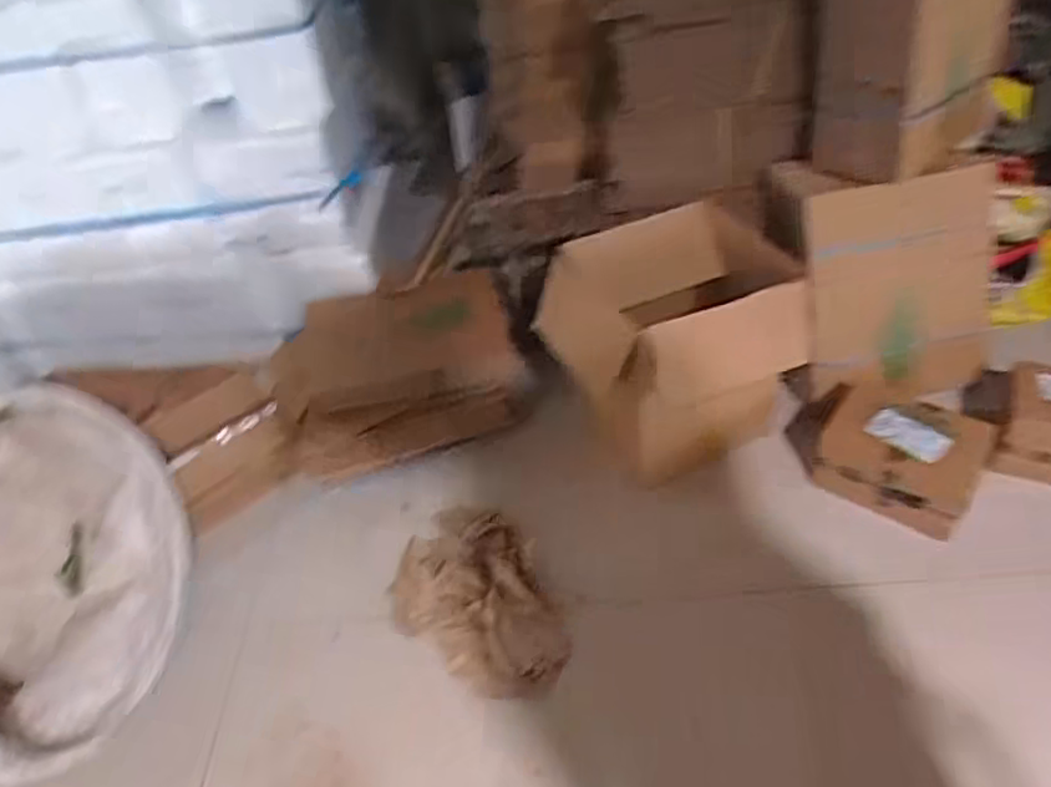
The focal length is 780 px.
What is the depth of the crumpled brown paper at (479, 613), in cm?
140.6
